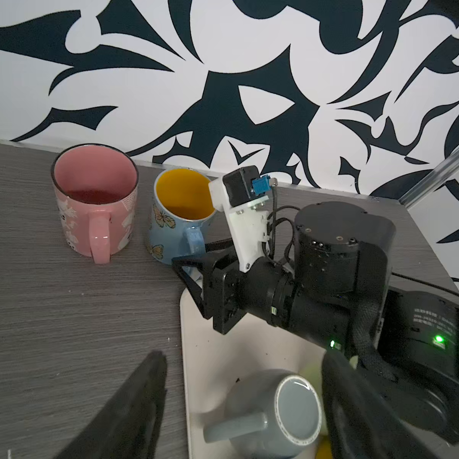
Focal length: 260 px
If the robot picked up the pink mug at pixel (93, 171), it would carry it to the handle at pixel (243, 424) by moving it to the right in the frame.
camera-frame move from the pink mug at pixel (93, 171) to the grey mug at pixel (271, 424): 0.21 metres right, 0.23 metres down and 0.09 metres back
the on-screen vertical direction for getting the handle at pixel (243, 424) to the pink mug at pixel (93, 171) is up
